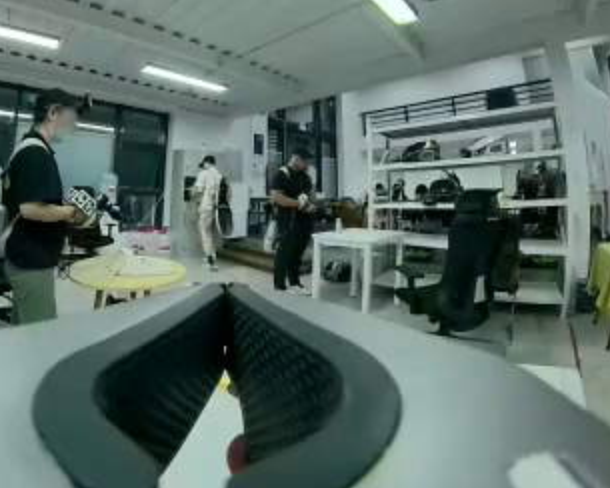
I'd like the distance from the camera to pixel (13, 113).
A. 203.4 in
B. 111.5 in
B.
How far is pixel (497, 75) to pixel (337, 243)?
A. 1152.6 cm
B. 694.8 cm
B.
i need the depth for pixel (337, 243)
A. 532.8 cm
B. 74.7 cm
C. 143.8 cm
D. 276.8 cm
D.
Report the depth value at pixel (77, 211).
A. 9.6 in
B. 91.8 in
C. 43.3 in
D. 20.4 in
C.
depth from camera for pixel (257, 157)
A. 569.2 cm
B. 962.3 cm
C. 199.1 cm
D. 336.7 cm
A.
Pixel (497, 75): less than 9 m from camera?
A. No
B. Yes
B.
